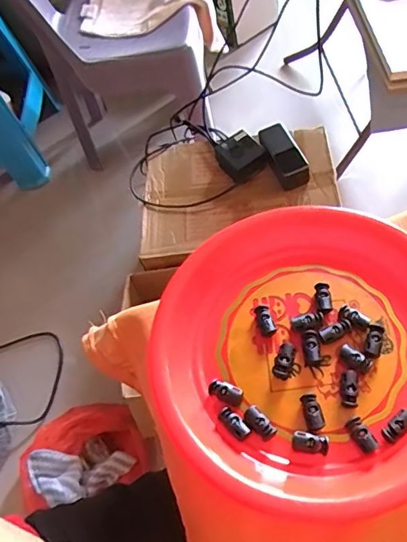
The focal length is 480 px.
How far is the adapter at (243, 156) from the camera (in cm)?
93.7
